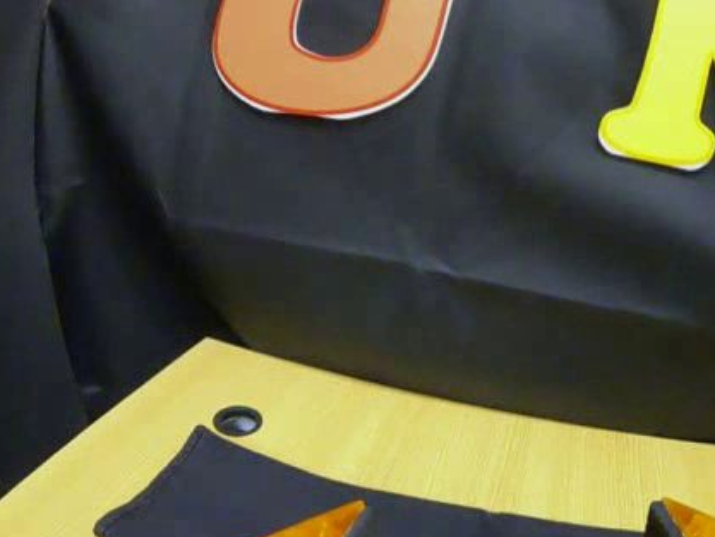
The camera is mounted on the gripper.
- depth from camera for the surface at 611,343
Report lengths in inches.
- ~20.9 in.
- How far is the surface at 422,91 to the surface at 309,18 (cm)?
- ~16.1 cm.
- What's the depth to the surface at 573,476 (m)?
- ~0.504 m.
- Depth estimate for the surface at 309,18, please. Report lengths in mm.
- ~533 mm.
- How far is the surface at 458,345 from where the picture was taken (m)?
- ~0.599 m.
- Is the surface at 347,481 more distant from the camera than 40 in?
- Nope.
